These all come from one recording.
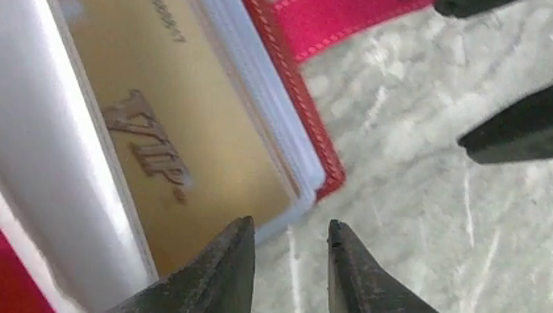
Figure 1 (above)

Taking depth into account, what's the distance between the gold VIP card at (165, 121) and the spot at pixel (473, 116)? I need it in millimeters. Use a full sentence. The actual distance between the gold VIP card at (165, 121) and the spot at pixel (473, 116) is close to 123 mm.
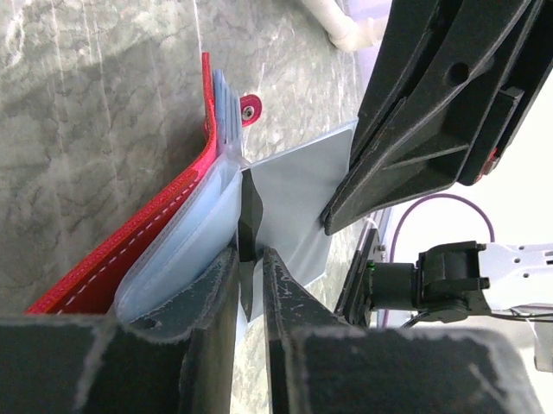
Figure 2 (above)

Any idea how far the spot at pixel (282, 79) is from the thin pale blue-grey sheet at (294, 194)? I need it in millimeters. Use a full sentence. The distance from the spot at pixel (282, 79) to the thin pale blue-grey sheet at (294, 194) is 209 mm.
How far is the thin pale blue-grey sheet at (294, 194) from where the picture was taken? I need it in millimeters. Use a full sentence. By my estimate, the thin pale blue-grey sheet at (294, 194) is 149 mm from the camera.
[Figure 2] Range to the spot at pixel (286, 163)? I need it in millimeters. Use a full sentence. Looking through the camera, the spot at pixel (286, 163) is about 142 mm away.
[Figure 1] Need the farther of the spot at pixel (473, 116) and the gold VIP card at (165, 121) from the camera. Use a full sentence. From the camera's viewpoint, the farther of the spot at pixel (473, 116) and the gold VIP card at (165, 121) is the spot at pixel (473, 116).
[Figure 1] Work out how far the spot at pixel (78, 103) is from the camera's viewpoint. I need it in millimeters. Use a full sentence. The depth of the spot at pixel (78, 103) is 128 mm.
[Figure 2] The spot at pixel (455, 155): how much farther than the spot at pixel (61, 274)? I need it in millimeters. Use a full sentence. Behind the spot at pixel (61, 274), at a greater camera distance, sits the spot at pixel (455, 155), by 44 mm.
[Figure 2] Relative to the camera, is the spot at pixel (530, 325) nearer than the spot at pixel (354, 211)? nope
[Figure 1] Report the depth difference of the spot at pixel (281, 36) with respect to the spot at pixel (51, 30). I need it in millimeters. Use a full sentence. Subtracting the depth of the spot at pixel (51, 30) from that of the spot at pixel (281, 36) gives 55 mm.
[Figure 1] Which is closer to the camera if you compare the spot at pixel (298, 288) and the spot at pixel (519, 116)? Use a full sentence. Checking the spot at pixel (298, 288) against the spot at pixel (519, 116), the one with less depth is the spot at pixel (519, 116).
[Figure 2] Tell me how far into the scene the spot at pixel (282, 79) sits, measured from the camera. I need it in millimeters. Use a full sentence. The distance between the lens and the spot at pixel (282, 79) is 329 mm.
